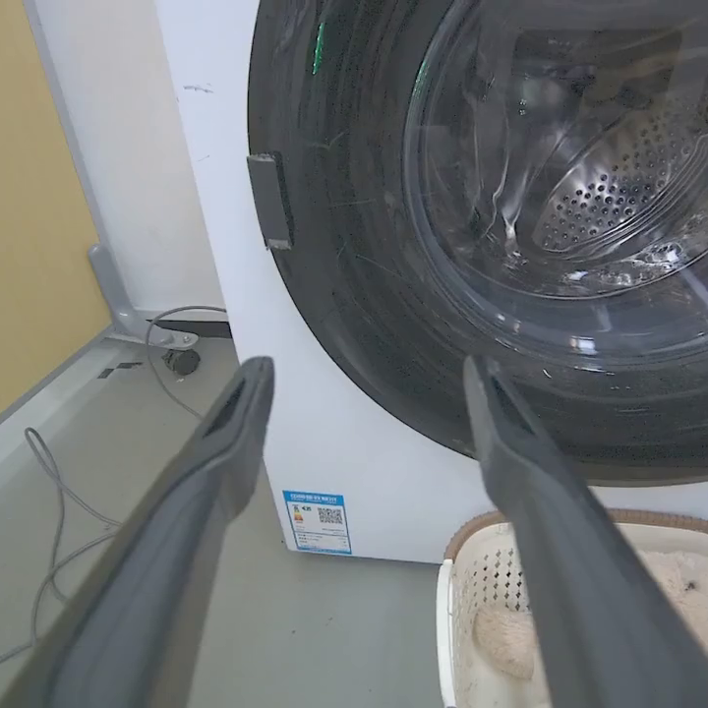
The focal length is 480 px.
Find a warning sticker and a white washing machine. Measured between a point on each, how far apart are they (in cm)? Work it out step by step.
Warning sticker: pixel (316, 509), depth ≈ 54.4 cm
White washing machine: pixel (661, 198), depth ≈ 36.2 cm
Gap across the image ≈ 41.5 cm
Depth gap = 54.4 - 36.2 = 18.2 cm
Distance = √(gap across the image² + depth gap²) = √(41.5² + 18.2²) = 45.3 cm
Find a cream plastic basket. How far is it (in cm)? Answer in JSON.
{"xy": [482, 571], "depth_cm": 49.7}
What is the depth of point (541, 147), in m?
0.352
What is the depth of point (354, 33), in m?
0.273
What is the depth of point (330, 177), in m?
0.319
